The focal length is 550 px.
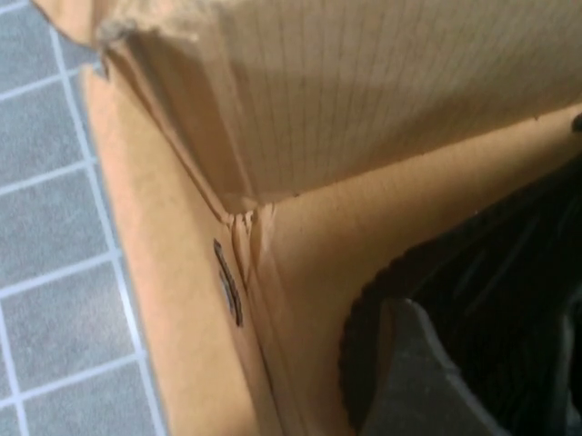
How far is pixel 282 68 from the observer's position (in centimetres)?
12.2

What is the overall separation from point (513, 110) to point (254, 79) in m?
0.117

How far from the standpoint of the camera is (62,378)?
216 millimetres

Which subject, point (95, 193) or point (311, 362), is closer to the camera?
point (311, 362)

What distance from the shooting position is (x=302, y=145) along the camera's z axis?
17.1 cm

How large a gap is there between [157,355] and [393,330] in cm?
4.0

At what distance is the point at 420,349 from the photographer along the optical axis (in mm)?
89

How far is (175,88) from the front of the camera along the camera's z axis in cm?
11.6

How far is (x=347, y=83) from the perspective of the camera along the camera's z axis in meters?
0.138

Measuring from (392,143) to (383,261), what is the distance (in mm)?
47

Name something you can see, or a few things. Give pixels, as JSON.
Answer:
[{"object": "dark shoe", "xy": [491, 300]}]

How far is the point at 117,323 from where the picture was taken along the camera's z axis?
219 mm

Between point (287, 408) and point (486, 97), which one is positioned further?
point (287, 408)

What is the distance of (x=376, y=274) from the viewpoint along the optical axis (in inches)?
8.39

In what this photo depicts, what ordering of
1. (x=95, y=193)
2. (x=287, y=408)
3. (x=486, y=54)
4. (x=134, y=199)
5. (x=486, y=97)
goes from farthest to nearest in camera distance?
(x=95, y=193), (x=287, y=408), (x=486, y=97), (x=486, y=54), (x=134, y=199)

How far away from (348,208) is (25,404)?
0.146m

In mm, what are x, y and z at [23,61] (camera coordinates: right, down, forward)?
(-118, -76, 248)

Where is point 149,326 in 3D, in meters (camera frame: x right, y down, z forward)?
(-0.021, 0.015, 0.085)
